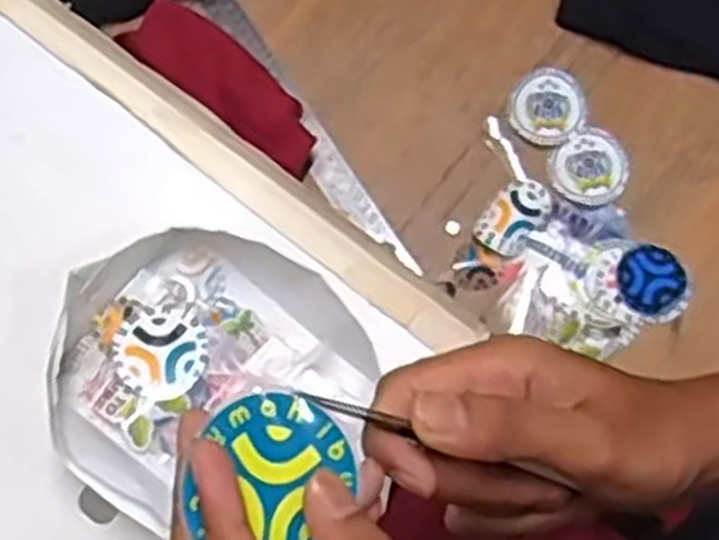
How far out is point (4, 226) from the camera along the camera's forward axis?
0.597 m

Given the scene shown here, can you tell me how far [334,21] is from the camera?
0.792 meters

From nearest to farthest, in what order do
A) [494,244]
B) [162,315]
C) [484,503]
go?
[484,503] → [162,315] → [494,244]

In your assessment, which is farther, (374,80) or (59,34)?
(374,80)

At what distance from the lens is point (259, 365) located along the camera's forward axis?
1.868 ft

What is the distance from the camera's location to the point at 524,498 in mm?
356

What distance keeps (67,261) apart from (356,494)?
33.7 centimetres

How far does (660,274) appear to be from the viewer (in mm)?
751

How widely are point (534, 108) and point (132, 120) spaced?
1.078 feet

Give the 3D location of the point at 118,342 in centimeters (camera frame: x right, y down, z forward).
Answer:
(-13.7, 4.1, 55.9)

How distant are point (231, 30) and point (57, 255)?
0.942ft

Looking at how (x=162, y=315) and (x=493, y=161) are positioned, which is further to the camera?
(x=493, y=161)

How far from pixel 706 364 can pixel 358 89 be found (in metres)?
0.334

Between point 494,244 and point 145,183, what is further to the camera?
point 494,244

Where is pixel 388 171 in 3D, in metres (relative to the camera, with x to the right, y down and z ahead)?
(0.022, -0.076, 0.770)

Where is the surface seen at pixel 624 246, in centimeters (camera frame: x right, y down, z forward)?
(19.9, -1.8, 75.5)

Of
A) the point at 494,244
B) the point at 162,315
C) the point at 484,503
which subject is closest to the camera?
the point at 484,503

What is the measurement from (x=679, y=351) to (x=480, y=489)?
441 mm

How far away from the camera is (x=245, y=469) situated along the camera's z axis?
1.004 feet

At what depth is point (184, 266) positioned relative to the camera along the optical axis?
1.910ft

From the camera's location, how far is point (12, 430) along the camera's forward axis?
1.887 ft

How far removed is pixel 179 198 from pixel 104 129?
0.211ft

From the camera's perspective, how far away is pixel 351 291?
1.922ft
